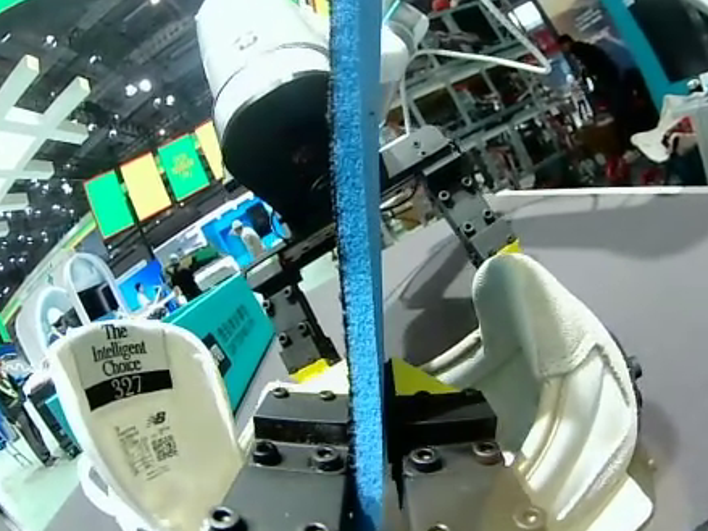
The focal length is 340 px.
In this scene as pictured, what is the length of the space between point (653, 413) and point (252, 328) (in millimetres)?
575

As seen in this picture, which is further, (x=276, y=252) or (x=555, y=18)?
(x=555, y=18)

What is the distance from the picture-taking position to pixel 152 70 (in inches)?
172.53

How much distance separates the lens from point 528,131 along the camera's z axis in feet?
7.351

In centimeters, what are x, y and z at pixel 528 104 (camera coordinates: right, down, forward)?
(132.2, -122.9, 216.2)

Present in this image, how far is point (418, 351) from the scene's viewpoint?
1.081ft

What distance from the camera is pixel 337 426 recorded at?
74 mm

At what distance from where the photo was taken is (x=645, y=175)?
5.717 feet

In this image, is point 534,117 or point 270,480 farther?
point 534,117

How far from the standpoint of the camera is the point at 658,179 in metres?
1.552

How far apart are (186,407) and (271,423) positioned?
0.193 ft

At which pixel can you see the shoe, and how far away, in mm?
(563,365), 89 mm

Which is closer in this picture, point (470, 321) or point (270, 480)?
point (270, 480)

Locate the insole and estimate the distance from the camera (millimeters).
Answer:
[357,157], 58 millimeters

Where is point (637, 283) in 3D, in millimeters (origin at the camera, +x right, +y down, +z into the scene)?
(227, 21, 206)

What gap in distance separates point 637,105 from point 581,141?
765 millimetres

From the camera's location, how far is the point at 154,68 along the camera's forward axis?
438.0cm

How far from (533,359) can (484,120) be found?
245.1cm

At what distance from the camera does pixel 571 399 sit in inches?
3.36
